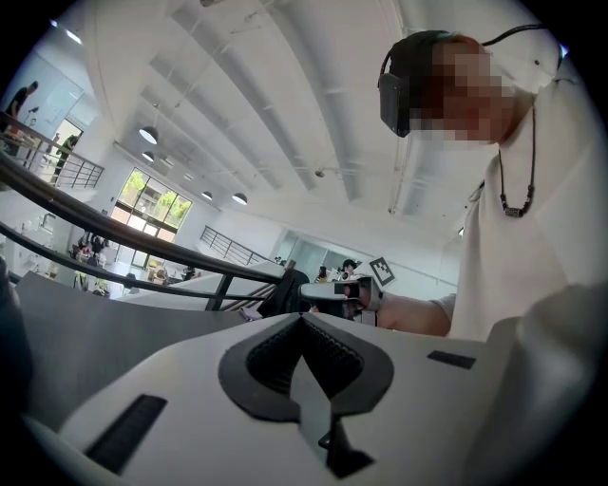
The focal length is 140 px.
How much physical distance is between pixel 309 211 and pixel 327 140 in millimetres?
2205

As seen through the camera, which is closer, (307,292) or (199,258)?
(307,292)

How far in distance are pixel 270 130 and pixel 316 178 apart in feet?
5.56

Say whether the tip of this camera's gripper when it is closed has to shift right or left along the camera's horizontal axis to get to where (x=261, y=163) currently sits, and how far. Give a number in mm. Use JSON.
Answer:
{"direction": "left", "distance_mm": 1226}

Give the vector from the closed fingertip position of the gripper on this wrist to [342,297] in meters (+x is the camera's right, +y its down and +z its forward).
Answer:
(0.059, 0.036, 0.118)

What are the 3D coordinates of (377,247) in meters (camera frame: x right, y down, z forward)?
(1.729, 0.069, 3.106)

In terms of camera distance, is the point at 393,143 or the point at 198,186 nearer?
the point at 393,143

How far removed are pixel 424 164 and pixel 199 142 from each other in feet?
18.07

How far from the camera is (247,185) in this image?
5044 millimetres

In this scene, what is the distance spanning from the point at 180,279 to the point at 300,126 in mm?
6559

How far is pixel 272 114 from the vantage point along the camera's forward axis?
218.1 centimetres

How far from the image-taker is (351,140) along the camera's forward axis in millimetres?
2083

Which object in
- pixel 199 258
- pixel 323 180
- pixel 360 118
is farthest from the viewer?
pixel 323 180

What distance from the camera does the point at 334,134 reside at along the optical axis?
6.623 feet

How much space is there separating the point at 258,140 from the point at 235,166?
1727 mm

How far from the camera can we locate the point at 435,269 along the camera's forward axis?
2375mm

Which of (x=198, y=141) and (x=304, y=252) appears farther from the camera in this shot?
(x=304, y=252)

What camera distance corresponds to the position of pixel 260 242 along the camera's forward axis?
15.271 ft

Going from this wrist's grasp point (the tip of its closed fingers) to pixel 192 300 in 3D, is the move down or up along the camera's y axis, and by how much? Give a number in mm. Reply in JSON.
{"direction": "down", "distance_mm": 647}

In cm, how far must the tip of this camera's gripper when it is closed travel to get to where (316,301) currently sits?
12.9

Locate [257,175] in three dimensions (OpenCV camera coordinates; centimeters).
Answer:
(-142.9, -222.4, 425.7)

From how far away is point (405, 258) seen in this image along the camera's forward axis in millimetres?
2758

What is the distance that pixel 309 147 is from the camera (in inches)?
106.38

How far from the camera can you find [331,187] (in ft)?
12.15

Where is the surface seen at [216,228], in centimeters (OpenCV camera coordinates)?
(-379.4, -70.6, 577.3)

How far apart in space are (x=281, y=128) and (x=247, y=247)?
3706mm

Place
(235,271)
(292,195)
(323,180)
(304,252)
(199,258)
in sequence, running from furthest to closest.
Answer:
(304,252), (292,195), (323,180), (235,271), (199,258)
